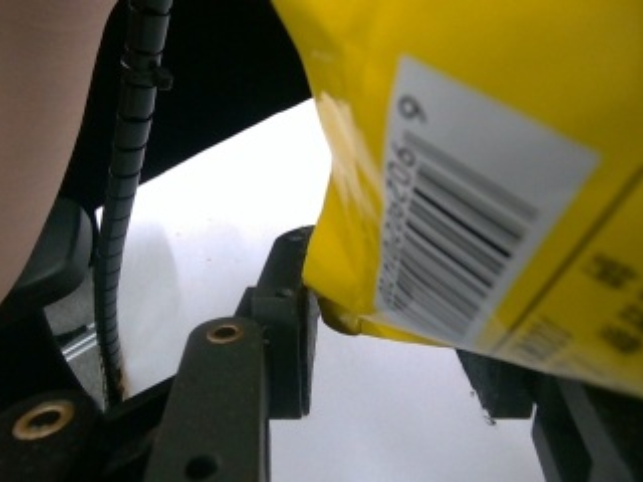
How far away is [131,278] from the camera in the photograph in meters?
0.318

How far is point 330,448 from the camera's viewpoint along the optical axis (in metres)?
0.200

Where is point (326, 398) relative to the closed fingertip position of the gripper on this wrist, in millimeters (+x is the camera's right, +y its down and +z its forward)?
(-13, 72, 105)

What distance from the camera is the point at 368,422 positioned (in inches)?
7.96

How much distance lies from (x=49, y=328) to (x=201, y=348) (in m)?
0.285

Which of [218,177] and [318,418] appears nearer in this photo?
[318,418]

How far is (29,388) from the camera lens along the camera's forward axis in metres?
0.304

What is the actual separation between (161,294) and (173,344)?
4.4 cm

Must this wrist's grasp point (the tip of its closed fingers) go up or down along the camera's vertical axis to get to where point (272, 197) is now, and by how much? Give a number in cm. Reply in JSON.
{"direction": "up", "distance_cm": 3.9}

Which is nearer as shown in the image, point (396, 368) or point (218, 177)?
point (396, 368)

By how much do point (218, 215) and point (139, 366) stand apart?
12.0 cm

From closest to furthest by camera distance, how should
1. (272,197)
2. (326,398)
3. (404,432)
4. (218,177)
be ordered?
(404,432) → (326,398) → (272,197) → (218,177)

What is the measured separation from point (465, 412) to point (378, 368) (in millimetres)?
46

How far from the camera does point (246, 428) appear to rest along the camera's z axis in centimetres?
5.4

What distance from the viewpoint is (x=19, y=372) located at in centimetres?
29.2

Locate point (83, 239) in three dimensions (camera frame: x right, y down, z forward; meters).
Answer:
(-0.138, -0.001, 0.262)

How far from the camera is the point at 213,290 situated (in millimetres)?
286

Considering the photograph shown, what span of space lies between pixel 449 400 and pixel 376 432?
3.6 centimetres

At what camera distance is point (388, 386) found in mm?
210

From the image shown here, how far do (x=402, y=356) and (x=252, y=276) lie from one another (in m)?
0.113

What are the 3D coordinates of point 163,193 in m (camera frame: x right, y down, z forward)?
(-0.131, -0.039, 0.372)

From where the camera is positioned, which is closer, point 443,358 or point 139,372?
point 443,358

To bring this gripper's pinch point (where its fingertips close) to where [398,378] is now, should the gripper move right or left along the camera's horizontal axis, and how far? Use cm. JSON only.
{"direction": "right", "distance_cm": 2.3}

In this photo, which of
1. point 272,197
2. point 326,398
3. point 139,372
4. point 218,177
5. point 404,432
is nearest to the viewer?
point 404,432

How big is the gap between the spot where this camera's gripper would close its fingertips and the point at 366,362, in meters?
0.124

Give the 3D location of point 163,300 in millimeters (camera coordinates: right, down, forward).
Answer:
(-103, 39, 294)

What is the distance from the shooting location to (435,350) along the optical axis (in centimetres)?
21.4
